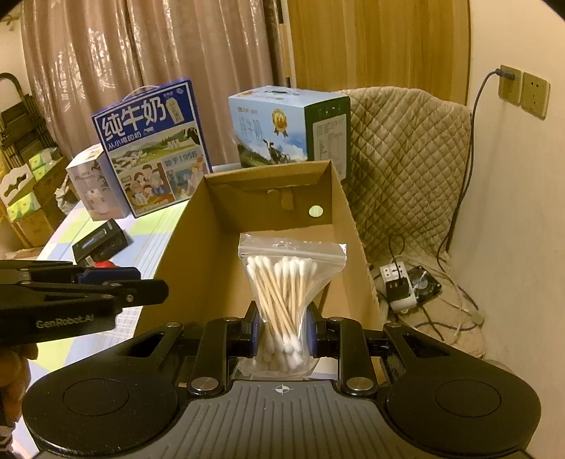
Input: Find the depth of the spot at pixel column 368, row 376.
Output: It's 60 mm away.
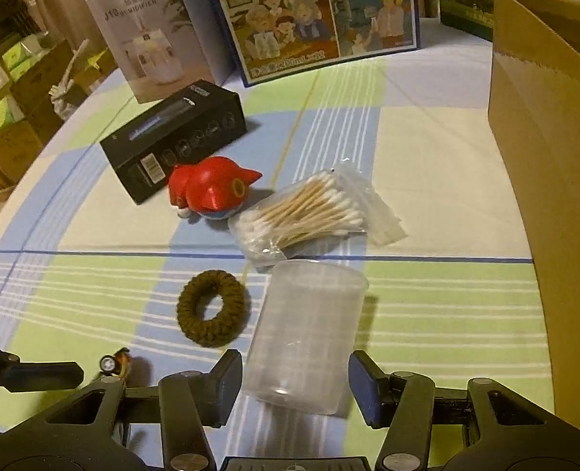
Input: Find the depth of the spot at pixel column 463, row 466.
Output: It's 48 mm away.
